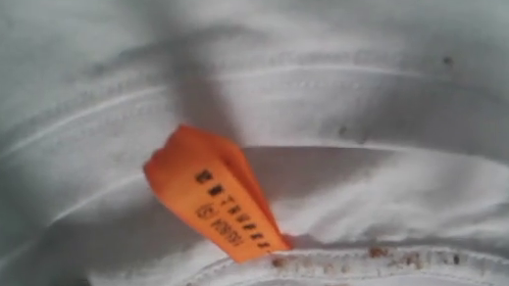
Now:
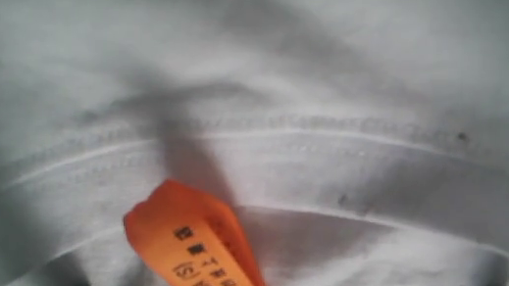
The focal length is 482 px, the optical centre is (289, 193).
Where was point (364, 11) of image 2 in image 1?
out of view
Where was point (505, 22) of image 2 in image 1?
out of view
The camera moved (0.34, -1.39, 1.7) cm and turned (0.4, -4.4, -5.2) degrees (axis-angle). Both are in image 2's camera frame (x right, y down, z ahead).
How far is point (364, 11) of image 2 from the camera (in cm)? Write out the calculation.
Match in image 1: out of view, so can't triangulate
Estimated depth ~ 7.7 cm
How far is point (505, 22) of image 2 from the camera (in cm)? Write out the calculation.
Match in image 1: out of view, so can't triangulate
Estimated depth ~ 7.9 cm
